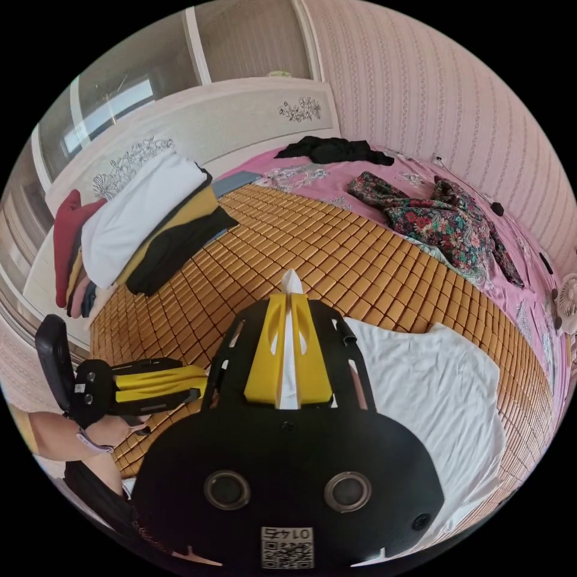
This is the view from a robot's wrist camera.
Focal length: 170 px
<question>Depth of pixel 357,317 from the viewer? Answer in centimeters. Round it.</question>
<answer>The depth is 24 cm.</answer>
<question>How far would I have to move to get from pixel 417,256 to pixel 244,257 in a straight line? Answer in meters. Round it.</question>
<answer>Around 0.37 m, point to point.</answer>
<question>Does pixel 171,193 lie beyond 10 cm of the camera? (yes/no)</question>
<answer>Yes</answer>
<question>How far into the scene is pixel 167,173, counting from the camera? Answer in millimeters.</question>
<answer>About 229 mm.</answer>
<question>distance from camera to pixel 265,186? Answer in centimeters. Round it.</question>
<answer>56 cm.</answer>
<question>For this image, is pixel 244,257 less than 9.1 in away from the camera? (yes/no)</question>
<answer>No</answer>
